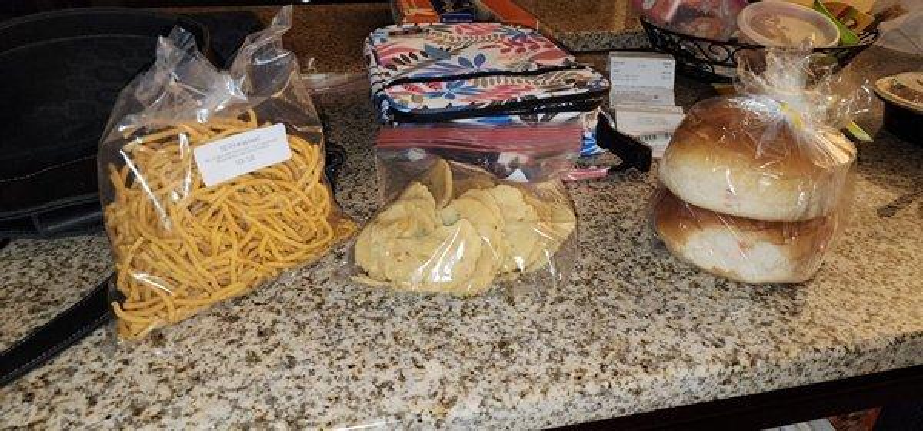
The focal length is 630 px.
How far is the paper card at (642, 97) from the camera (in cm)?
90.5
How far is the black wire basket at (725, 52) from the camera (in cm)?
96.9
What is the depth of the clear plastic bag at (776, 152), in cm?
56.7
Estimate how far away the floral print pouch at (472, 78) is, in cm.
70.3
